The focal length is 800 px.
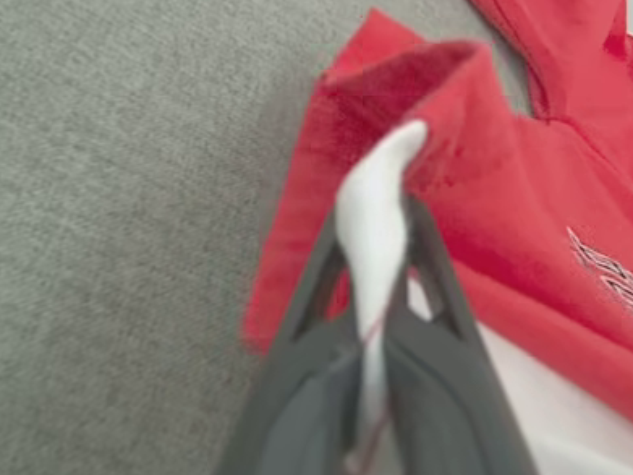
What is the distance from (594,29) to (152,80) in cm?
19.7

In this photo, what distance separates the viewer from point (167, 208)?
14.9 centimetres

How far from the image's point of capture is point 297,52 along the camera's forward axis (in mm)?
195

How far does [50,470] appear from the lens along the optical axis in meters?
0.120

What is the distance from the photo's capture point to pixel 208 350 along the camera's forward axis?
0.465 ft

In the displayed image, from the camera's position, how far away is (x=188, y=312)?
0.467ft

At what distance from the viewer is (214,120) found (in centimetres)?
16.6

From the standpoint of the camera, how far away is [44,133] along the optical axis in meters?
0.141

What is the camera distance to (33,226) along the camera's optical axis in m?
0.132

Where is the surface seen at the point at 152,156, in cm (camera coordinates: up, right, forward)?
(1.6, -3.2, 15.3)

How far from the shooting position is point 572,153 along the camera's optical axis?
0.804ft

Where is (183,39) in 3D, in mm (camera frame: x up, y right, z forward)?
(44, -30, 173)

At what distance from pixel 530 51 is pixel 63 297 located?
0.203 meters

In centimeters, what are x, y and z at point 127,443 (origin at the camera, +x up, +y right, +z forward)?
(-3.1, -2.9, 12.7)
